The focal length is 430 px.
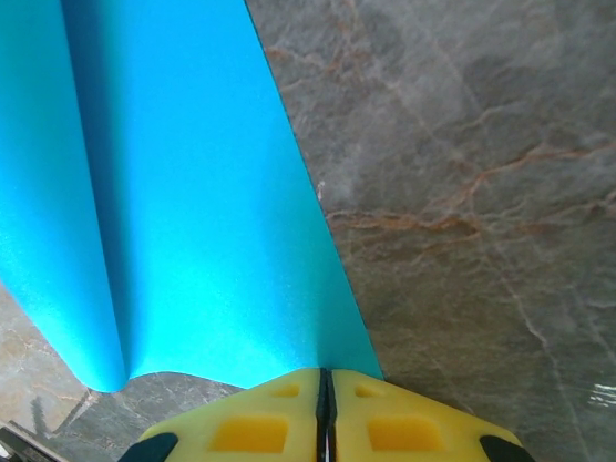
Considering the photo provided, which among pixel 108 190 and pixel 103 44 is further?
pixel 108 190

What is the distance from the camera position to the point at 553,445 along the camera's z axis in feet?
0.225

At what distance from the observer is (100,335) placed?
0.123 metres

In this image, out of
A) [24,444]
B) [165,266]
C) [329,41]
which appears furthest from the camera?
[24,444]

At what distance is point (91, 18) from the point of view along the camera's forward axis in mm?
70

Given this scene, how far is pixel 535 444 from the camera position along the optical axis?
0.071 meters

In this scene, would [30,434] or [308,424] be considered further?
[30,434]

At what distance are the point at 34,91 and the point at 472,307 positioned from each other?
0.079 metres

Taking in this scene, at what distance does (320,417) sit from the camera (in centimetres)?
7.1

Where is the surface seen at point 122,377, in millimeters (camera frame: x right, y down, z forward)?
(-60, 47, 144)

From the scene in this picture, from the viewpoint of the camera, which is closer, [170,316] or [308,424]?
[308,424]

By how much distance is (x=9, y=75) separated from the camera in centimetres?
7.0

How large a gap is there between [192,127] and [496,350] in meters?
0.060

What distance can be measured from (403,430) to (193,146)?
0.193ft

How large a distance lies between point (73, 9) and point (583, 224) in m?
0.081

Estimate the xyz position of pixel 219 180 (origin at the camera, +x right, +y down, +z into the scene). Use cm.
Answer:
(-1.5, -0.9, 7.6)

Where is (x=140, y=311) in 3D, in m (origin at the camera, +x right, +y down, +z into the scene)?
(-0.046, 0.022, 0.121)

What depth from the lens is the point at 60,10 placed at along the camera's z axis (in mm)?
71

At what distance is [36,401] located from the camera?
0.294m

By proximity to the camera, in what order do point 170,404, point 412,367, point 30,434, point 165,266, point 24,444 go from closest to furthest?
point 412,367, point 165,266, point 170,404, point 30,434, point 24,444

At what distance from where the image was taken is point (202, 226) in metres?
0.086

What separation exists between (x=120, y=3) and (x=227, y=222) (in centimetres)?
3.9

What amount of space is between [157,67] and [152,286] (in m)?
0.059
